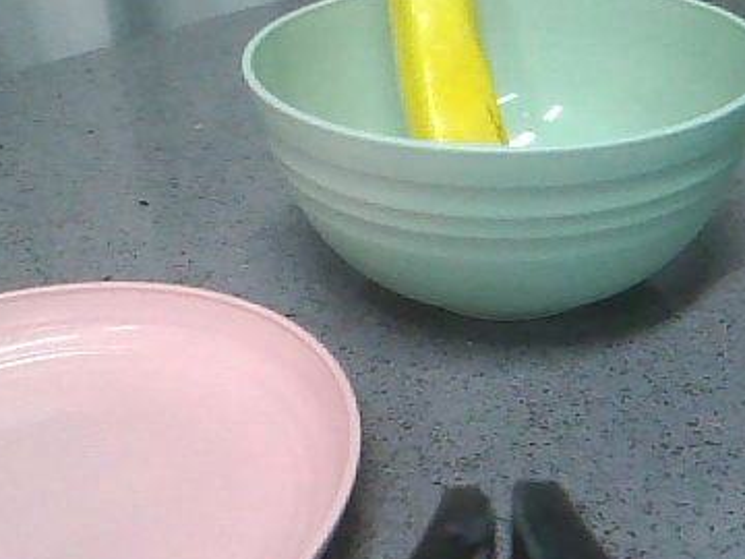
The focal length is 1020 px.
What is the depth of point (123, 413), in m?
0.341
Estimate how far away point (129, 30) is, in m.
0.719
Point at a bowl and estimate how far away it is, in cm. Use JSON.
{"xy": [632, 87], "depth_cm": 46.0}
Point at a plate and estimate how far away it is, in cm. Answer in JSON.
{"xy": [94, 481], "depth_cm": 31.6}
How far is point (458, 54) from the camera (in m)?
0.424
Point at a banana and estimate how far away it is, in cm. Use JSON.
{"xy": [443, 67], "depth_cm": 41.9}
